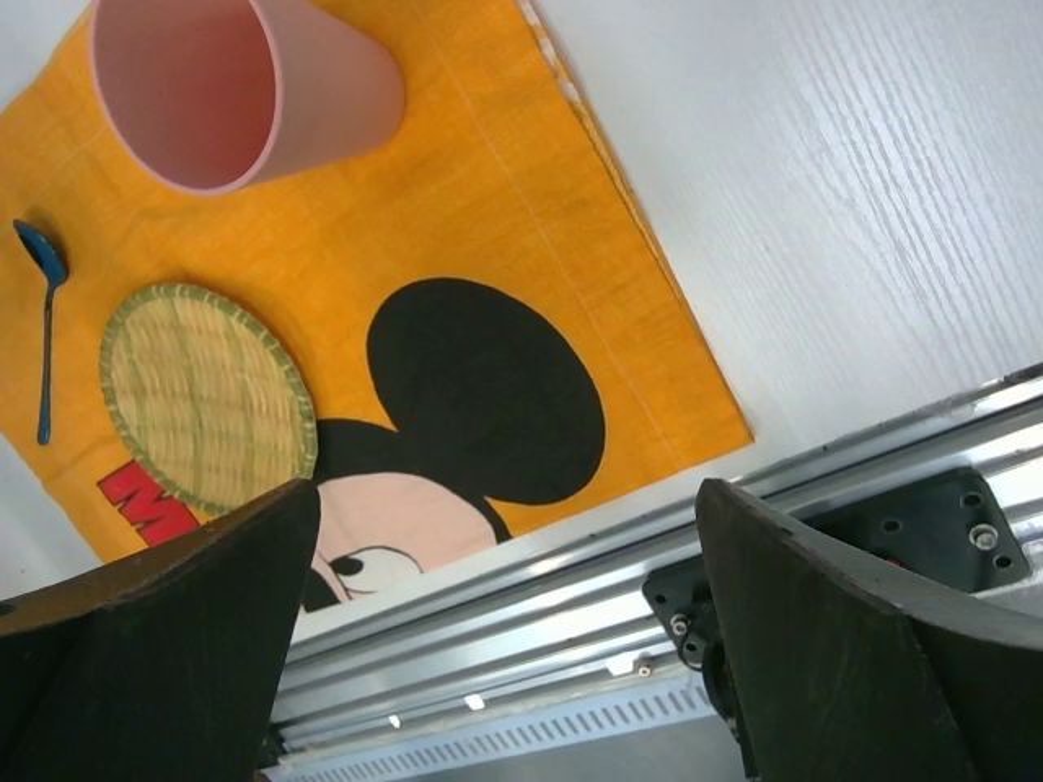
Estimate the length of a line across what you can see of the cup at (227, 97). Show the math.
Actual size ≈ 13.8 cm
Edge pixels: (100, 97), (403, 97)
Size in the image = 403 - 100 = 303 px
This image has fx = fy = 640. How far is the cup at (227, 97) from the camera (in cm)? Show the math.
Depth = focal length * actual size / size in the image = 640 * 13.8 / 303 = 29.1 cm
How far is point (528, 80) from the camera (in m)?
0.32
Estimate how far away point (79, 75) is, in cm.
39.8
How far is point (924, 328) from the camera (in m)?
0.31
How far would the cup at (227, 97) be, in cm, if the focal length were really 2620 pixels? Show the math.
Depth = focal length * actual size / size in the image = 2620 * 13.8 / 303 = 119.3 cm
